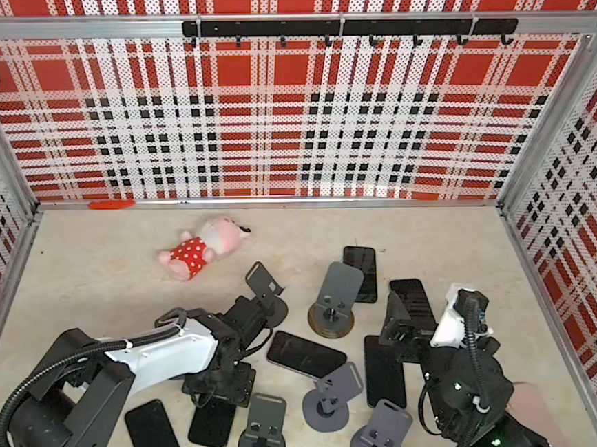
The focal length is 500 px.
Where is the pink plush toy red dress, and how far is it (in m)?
(214, 237), 1.069 m
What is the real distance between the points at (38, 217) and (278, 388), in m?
0.732
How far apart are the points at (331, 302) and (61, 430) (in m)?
0.598
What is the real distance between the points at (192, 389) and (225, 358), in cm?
16.8
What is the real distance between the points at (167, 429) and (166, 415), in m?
0.023
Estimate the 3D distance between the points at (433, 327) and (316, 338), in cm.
32.9
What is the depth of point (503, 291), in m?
1.062
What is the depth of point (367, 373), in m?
0.940
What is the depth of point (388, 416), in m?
0.803
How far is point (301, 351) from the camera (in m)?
0.992
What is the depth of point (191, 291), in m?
1.072
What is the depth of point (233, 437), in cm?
86.7
